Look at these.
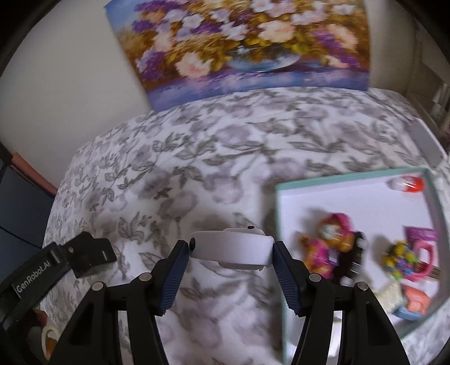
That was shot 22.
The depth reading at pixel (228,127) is 11.8 inches.
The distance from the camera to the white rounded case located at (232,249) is 3.9 inches.
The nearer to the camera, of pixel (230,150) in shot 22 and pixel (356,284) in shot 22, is pixel (356,284) in shot 22.
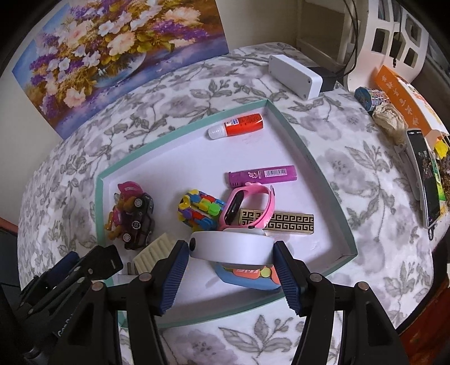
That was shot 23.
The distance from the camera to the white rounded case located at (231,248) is 4.0 inches.
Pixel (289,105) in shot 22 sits 11.6 inches from the camera.
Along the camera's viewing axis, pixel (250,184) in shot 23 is 7.3 inches out.
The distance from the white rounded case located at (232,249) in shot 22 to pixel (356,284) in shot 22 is 2.9 inches.
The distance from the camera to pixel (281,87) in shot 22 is 13.1 inches.
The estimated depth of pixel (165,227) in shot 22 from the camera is 9.6 inches.
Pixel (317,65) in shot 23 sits 11.2 inches from the camera.
